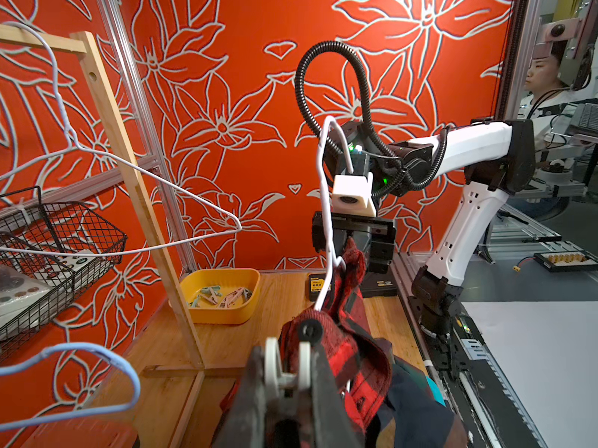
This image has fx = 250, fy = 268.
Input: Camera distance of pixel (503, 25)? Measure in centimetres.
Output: About 60.8cm.
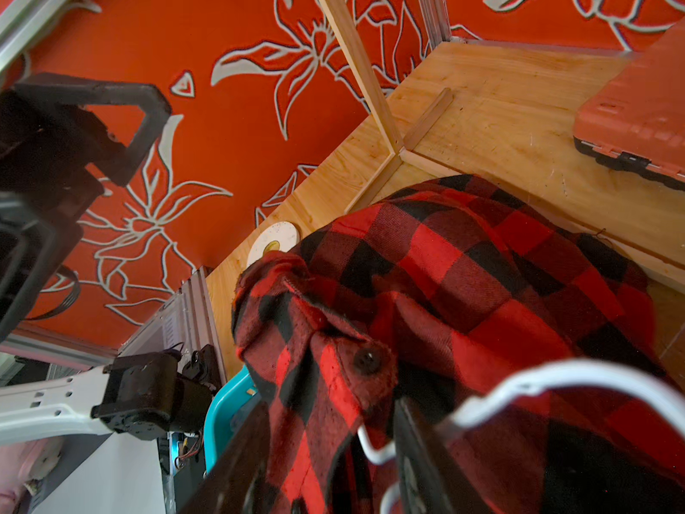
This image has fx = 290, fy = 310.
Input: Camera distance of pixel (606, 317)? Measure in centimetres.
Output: About 22.1cm.
